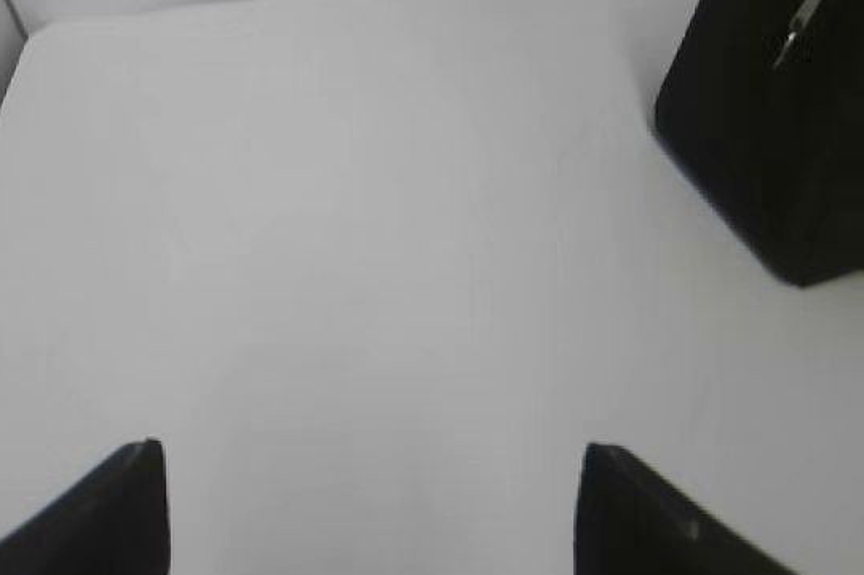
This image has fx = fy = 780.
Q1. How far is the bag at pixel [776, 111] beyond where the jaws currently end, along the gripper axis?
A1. Close to 259 mm.

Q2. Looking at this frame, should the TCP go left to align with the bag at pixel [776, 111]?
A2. no

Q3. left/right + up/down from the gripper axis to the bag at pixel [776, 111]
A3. Shift 183 mm to the right and 26 mm up.

